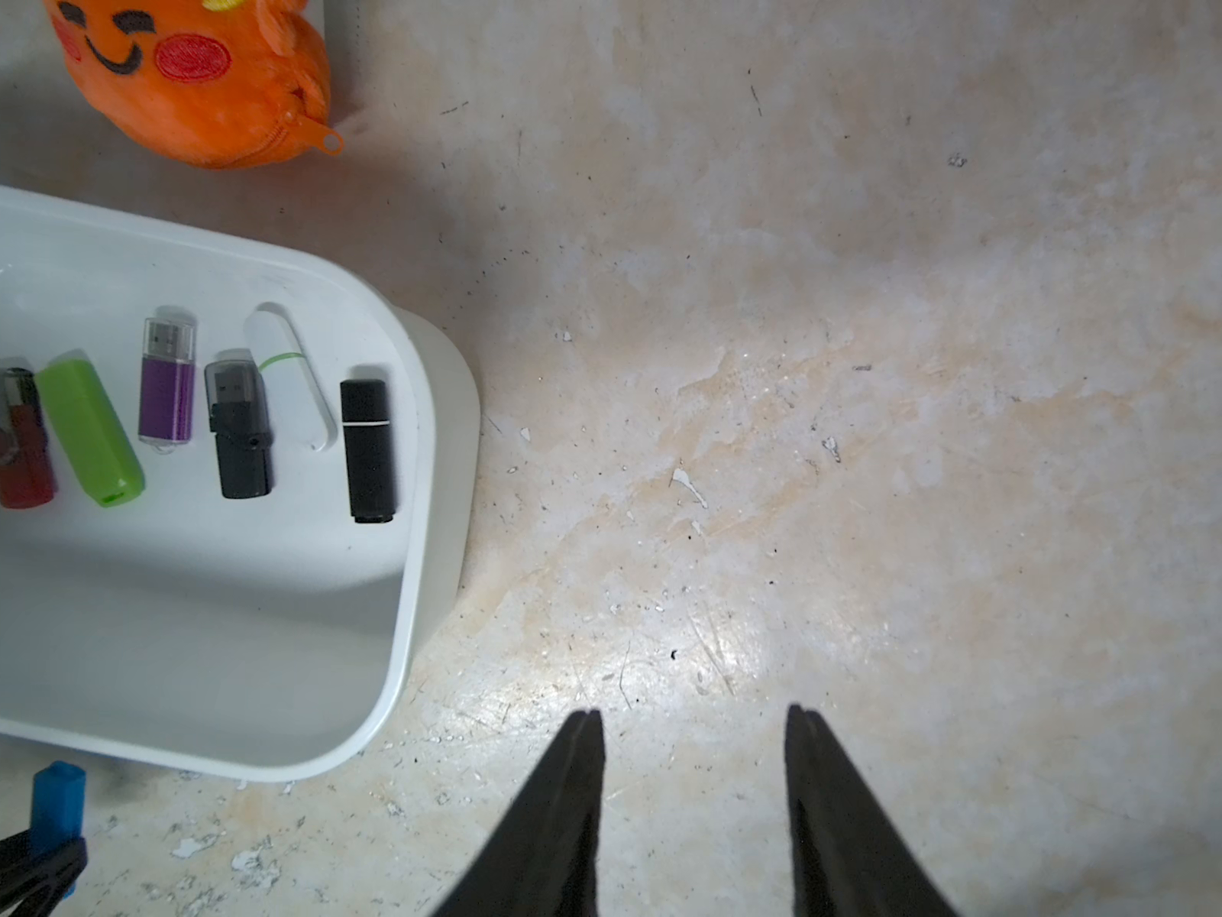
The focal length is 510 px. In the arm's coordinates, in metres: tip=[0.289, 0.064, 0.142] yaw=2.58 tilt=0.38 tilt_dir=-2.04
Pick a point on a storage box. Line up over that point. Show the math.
Storage box: pixel (435, 445)
Where the gripper would land: (683, 545)
Offset right in the picture ≈ -0.076 m
Offset up in the picture ≈ 0.046 m
Picture right, in the arm's axes = (cos(yaw), sin(yaw)) = (cos(2.58), sin(2.58)) = (-0.846, 0.533)
Picture up, in the arm's axes = (-sin(yaw), cos(yaw)) = (-0.533, -0.846)
Move = offset right · picture right + offset up · picture up = -0.076 · (-0.846, 0.533) + 0.046 · (-0.533, -0.846) = (0.040, -0.079) m
Goal = tip + move = (0.289, 0.064) + (0.040, -0.079) = (0.329, -0.015) m
Length of the move = √(0.040² + (-0.079)²) = 0.089 m
Lined up to begin with (within 0.02 m)? 0.089 ≥ 0.02, so no
